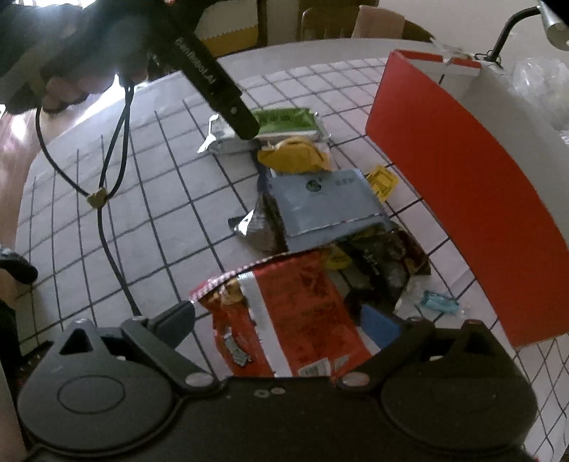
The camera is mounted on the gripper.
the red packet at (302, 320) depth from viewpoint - 148 mm.
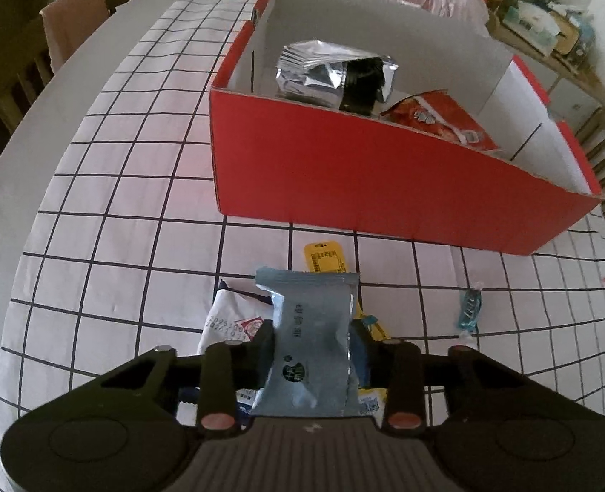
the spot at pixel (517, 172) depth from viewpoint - 142 mm.
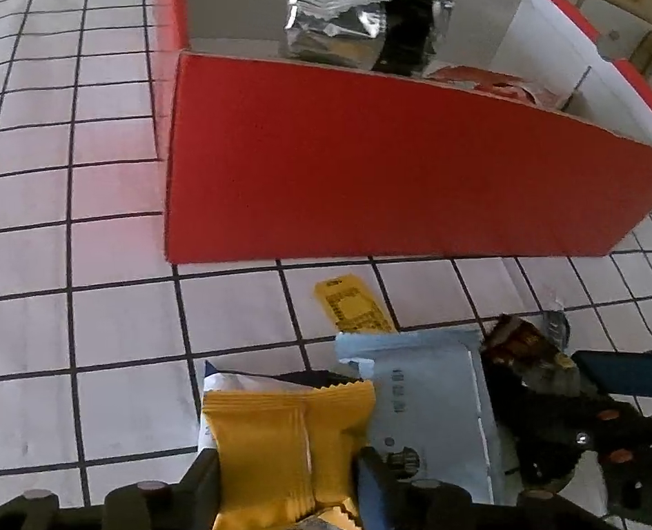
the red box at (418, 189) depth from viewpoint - 210 mm.
